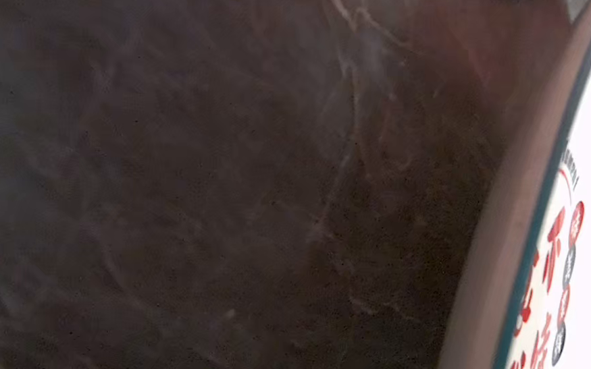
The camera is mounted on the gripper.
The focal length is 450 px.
Question: Can you tell me whether the spot at x=356, y=351 or the spot at x=237, y=317 is closer to the camera? Reply in plain English.
Answer: Comparing the spot at x=356, y=351 with the spot at x=237, y=317, the nearer to the camera is the spot at x=237, y=317.

Question: The spot at x=405, y=265: less than 9 centimeters from camera? Reply YES or NO.
Answer: NO.

Question: Is the spot at x=514, y=310 less than 14 centimeters away from where the picture was taken? Reply YES or NO.
Answer: YES.

Question: Find which of the spot at x=297, y=216 and the spot at x=76, y=324 lies farther from the camera. Reply in plain English.
Answer: Between the spot at x=297, y=216 and the spot at x=76, y=324, the more distant from the lens is the spot at x=297, y=216.

Question: Estimate the distance between the camera and the spot at x=17, y=50. Reply in plain English.
Answer: In this image, the depth of the spot at x=17, y=50 is roughly 8.0 centimeters.

